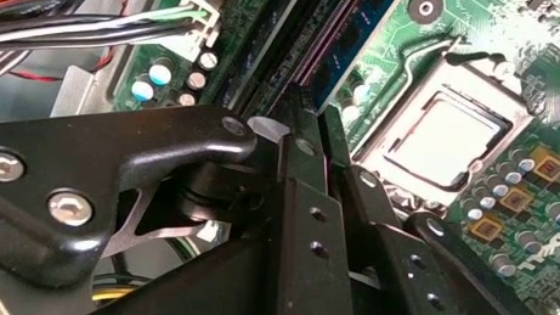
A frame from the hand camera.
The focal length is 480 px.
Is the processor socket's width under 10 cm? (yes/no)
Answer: yes
